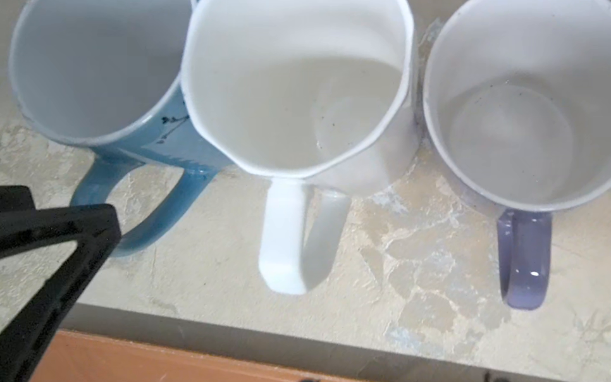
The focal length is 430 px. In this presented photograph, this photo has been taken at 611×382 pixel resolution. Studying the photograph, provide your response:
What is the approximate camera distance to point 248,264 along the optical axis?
266mm

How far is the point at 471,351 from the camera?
0.710 feet

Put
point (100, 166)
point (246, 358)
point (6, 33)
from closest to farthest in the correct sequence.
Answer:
1. point (100, 166)
2. point (246, 358)
3. point (6, 33)

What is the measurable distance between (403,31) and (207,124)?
7.5 cm

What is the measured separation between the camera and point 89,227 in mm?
172

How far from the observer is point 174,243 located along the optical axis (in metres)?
0.285

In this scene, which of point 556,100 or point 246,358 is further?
point 246,358

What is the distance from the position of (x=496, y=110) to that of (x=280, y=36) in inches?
4.96

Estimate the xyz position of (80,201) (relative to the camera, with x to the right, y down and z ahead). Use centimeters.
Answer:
(-8.7, 0.3, 19.8)

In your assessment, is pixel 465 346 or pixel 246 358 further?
pixel 246 358

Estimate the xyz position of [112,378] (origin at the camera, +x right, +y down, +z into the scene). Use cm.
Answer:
(-10.5, 9.9, 28.1)

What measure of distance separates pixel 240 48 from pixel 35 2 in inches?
3.49

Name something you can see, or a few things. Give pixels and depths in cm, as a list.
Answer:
- lavender-handled white mug (539, 89): 21.7 cm

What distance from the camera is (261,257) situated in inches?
6.06

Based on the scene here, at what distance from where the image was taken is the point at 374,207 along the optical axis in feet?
0.806

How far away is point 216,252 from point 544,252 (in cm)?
19.0

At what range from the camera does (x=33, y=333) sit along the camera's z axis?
155mm

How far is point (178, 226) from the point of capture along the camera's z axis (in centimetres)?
28.6
